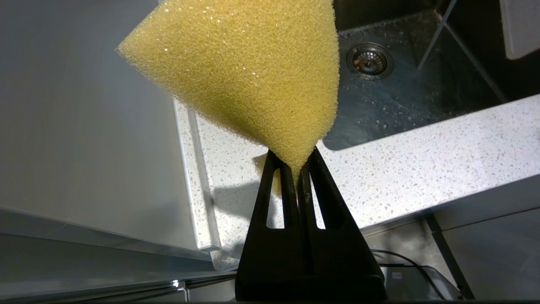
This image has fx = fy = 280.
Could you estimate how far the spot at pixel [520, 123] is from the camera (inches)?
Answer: Estimated at 14.4 in.
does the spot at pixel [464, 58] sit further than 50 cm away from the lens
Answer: yes
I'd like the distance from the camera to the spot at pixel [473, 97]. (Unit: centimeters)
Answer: The depth is 61.9 cm.
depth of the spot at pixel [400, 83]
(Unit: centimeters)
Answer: Roughly 66.8 cm.
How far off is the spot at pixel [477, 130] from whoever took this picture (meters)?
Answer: I'd estimate 0.358 m.
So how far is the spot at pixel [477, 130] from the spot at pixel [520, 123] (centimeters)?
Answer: The distance is about 6.4 cm.
